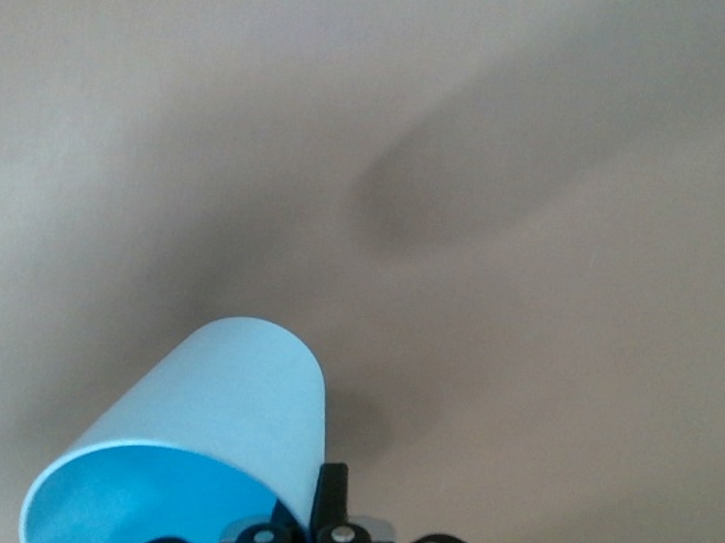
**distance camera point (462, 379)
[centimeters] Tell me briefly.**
From the viewpoint of this photo, point (462, 379) is 35.2 centimeters away.

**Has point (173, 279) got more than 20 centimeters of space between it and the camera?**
yes

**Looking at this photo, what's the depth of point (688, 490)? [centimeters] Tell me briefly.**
From the lens, point (688, 490) is about 40.2 centimeters away.

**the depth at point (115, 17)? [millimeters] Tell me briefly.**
Along the camera's viewing axis, point (115, 17) is 253 millimeters out.

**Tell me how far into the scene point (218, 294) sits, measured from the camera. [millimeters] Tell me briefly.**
From the lens, point (218, 294) is about 320 millimeters away.

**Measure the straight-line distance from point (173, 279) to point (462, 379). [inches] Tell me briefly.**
The actual distance between point (173, 279) and point (462, 379) is close to 7.6 inches.

